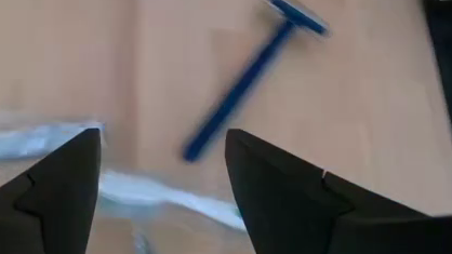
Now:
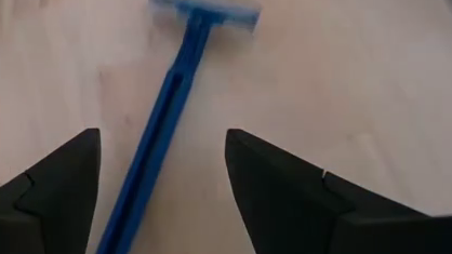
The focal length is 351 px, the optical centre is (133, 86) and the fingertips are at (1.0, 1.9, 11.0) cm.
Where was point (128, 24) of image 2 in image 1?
[240, 7]
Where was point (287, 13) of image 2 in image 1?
[341, 36]
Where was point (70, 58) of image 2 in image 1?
[201, 17]
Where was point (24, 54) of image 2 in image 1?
[173, 4]
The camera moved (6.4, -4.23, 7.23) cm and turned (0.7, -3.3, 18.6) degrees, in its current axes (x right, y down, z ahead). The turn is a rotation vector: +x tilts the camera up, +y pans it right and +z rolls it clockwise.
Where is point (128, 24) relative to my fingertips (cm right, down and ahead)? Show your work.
Match in image 1: (240, 7)
Lens distortion: small
Corrected for the turn = (240, 7) rotated by (-0.7, 3.3, -18.6) degrees = (231, -24)
Disparity in x = 231 - 128 = 103 px
Pixels from centre = 231 - 133 = 98 px
Depth = (focal length · move right - pixels from centre · move ahead) / disparity = (351 · 6.4 - 98 · 7.23) / 103 = (2246.4 - 708.54) / 103 = 1537.86 / 103 = 14.9 cm
Right of the camera = (x - centre x) · depth / focal length = (128 - 133) · 14.9 / 351 = -0.2 cm
Down from the camera = (y - centre y) · depth / focal length = (24 - 86) · 14.9 / 351 = -2.6 cm
From the fingertips = (right, down, depth) - fingertips = (-0.2, -2.6, 14.9) - (1.0, 1.9, 11.0) = (-1.2, -4.5, 3.9) cm
Would the fingertips close on that exact spot? no
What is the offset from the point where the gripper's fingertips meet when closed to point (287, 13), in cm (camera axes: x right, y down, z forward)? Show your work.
Match in image 1: (341, 36)
Lens distortion: small
Corrected for the turn = (341, 36) rotated by (-0.7, 3.3, -18.6) degrees = (341, -30)
Disparity in x = 341 - 287 = 54 px
Pixels from centre = 341 - 133 = 208 px
Depth = (focal length · move right - pixels from centre · move ahead) / disparity = (351 · 6.4 - 208 · 7.23) / 54 = (2246.4 - 1503.84) / 54 = 742.56 / 54 = 13.8 cm
Right of the camera = (x - centre x) · depth / focal length = (287 - 133) · 13.8 / 351 = 6.1 cm
Down from the camera = (y - centre y) · depth / focal length = (13 - 86) · 13.8 / 351 = -2.9 cm
From the fingertips = (right, down, depth) - fingertips = (6.1, -2.9, 13.8) - (1.0, 1.9, 11.0) = (5.1, -4.8, 2.8) cm
Would the fingertips close on that exact spot? no
